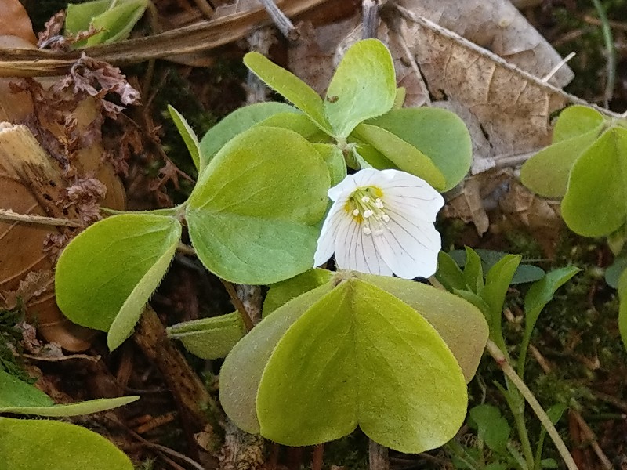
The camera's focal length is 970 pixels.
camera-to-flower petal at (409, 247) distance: 5.4 inches
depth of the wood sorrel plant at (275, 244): 5.1 inches
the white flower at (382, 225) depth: 5.5 inches
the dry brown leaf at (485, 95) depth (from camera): 6.4 inches
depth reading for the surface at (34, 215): 5.3 inches
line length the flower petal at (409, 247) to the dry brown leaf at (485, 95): 1.5 inches
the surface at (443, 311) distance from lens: 5.0 inches
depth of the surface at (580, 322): 6.1 inches
